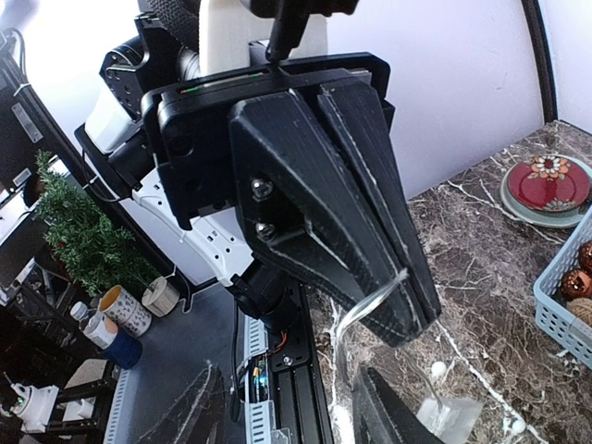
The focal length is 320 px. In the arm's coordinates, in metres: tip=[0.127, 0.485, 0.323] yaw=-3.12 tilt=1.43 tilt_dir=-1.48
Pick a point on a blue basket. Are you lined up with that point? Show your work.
Blue basket: at (549, 318)
Where the gripper would land if it went straight down: below the picture
Gap right in the picture ≈ 0.201 m
Gap up in the picture ≈ 0.109 m
Picture right, in the arm's axes = (cos(yaw), sin(yaw)) = (cos(-3.12), sin(-3.12)) = (-1.000, -0.022)
Picture up, in the arm's axes = (-sin(yaw), cos(yaw)) = (0.022, -1.000)
Move = gap right × picture right + gap up × picture up = 0.201 × (-1.000, -0.022) + 0.109 × (0.022, -1.000) = (-0.199, -0.113) m
New position = tip + move = (0.127, 0.485) + (-0.199, -0.113) = (-0.072, 0.372) m
Length of the move = √((-0.199)² + (-0.113)²) = 0.229 m
Lined up (within 0.02 m)? 0.229 ≥ 0.02, so no
